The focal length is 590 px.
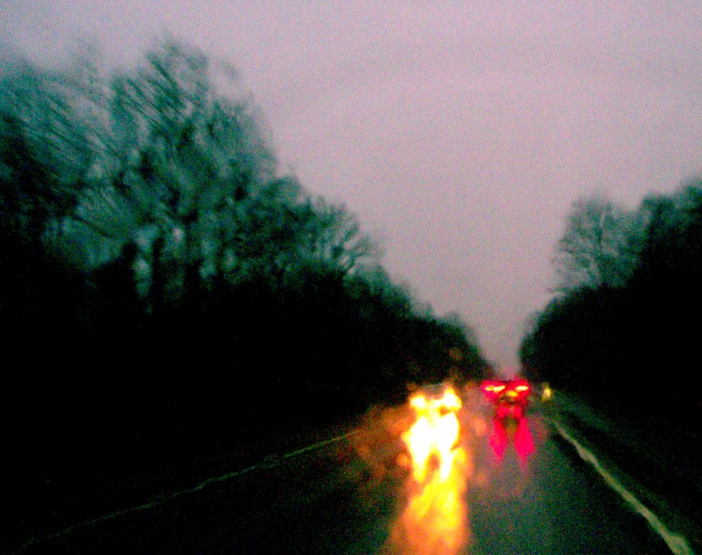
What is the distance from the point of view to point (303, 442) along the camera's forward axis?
669 inches

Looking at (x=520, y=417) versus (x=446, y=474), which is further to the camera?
(x=520, y=417)

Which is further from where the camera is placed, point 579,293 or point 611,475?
point 579,293

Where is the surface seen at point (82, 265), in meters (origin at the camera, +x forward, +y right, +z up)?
(16.14, -6.10, 0.15)

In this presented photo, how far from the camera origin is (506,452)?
2372 cm

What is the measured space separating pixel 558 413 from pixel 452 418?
5645mm

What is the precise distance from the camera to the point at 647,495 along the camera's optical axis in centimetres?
682

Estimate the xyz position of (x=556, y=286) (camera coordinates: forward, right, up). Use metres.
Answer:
(46.49, 16.57, -0.38)

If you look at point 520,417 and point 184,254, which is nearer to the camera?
point 520,417

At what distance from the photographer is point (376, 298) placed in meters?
46.4

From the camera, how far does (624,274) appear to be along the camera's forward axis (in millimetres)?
34978

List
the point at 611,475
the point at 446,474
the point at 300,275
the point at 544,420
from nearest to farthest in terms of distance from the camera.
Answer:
the point at 611,475 < the point at 446,474 < the point at 544,420 < the point at 300,275

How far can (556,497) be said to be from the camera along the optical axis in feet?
21.9

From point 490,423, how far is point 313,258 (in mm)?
12257

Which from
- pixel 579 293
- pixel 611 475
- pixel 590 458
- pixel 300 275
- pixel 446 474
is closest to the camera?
pixel 611 475

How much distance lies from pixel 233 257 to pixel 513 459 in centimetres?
1768

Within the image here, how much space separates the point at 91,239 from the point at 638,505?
13435 mm

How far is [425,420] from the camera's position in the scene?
27605 millimetres

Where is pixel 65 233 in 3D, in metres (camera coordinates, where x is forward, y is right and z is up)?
(16.33, -6.48, 0.88)

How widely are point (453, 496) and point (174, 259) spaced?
23161mm

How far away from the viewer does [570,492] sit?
22.8 ft

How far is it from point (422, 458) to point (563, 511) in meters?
5.47

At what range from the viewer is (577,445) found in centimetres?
1182
